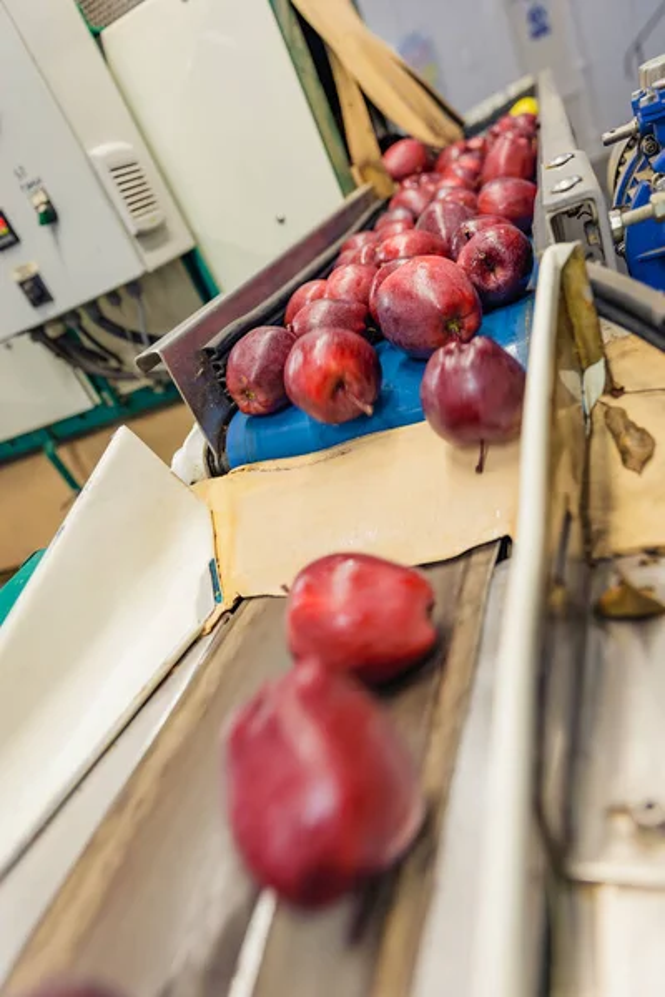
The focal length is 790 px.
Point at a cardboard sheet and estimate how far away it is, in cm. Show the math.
Pixel: (358, 507)
Edges: (215, 530), (517, 474)
Span in the image = √((517 − 215)² + (530 − 474)²) = 307 px
Actual span ≈ 18.7 cm
Distance from the camera = focal length × actual span ÷ span in the image = 790 × 18.7 ÷ 307 = 48.1 cm
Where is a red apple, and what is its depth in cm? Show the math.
Pixel: (318, 786)
Edges: (303, 663), (333, 899)
Span in the image = √((333 − 303)² + (899 − 663)²) = 238 px
Actual span ≈ 8.5 cm
Distance from the camera = focal length × actual span ÷ span in the image = 790 × 8.5 ÷ 238 = 28.2 cm
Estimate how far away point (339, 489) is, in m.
0.497
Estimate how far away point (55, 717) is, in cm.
44.3
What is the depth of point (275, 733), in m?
0.292
